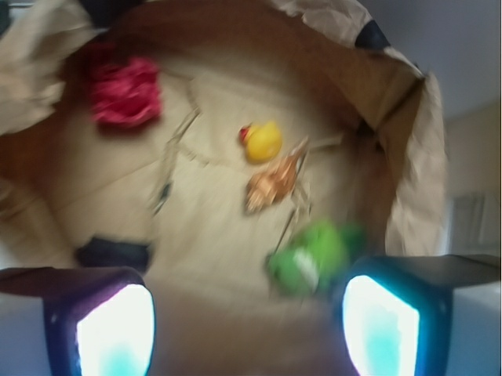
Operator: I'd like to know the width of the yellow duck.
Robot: around 3.3 centimetres
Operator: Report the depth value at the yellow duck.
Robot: around 22.0 centimetres
